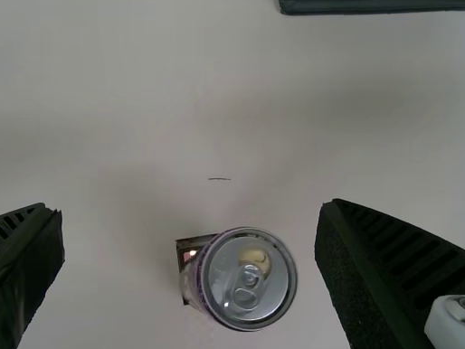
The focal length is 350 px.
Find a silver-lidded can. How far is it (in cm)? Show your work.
Location: (241, 280)
Edges: (216, 320), (270, 233)
Size in the image = sqrt((270 - 216)**2 + (320 - 233)**2) = 102 px
Real size ~ 5.6 cm
Depth = focal length * real size / size in the image = 350 * 5.6 / 102 = 19.2 cm
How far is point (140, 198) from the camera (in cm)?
34.5
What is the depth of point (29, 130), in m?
0.345
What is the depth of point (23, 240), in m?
0.095
